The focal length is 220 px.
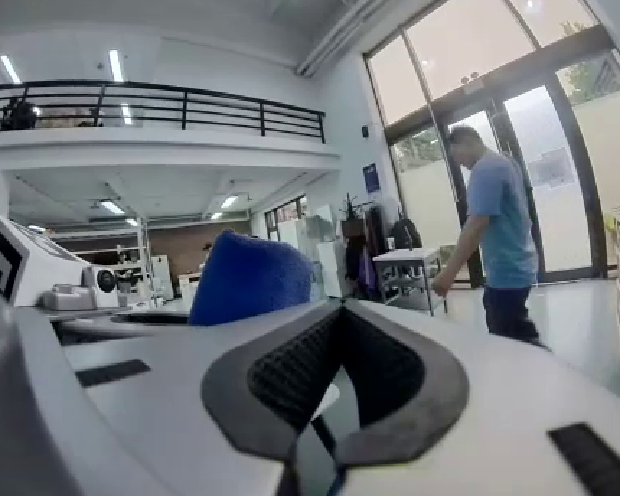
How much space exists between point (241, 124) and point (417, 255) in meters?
3.20

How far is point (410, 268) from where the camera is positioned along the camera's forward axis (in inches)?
111.43

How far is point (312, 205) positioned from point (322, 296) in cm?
199.2

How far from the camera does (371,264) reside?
3.12m

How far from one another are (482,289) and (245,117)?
171.81 inches

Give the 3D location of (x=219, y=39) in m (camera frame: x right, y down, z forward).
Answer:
(-1.823, -3.557, 2.735)

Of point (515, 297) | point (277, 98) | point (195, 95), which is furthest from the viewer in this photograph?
point (277, 98)

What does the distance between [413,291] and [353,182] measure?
206.5 centimetres

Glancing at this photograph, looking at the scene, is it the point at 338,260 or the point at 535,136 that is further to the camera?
the point at 338,260

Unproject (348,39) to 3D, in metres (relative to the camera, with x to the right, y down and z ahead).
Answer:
(0.542, -3.602, 2.681)

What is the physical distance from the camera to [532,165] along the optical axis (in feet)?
5.12

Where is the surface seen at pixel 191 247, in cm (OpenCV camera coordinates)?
(-399.9, 9.3, 719.0)

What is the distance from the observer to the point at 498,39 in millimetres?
1275

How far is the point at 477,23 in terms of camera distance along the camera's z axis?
1.36 metres

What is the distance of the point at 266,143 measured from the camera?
10.029 ft

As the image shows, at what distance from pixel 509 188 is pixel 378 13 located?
12.686 ft

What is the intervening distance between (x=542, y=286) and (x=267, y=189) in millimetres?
5835

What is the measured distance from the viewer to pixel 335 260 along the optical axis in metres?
3.79

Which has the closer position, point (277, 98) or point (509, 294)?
point (509, 294)

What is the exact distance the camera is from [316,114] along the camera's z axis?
382.2 centimetres

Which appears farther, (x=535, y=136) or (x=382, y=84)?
(x=382, y=84)

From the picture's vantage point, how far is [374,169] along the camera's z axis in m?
3.20

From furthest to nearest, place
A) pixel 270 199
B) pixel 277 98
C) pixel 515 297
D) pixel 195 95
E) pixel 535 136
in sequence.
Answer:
pixel 270 199
pixel 277 98
pixel 195 95
pixel 535 136
pixel 515 297
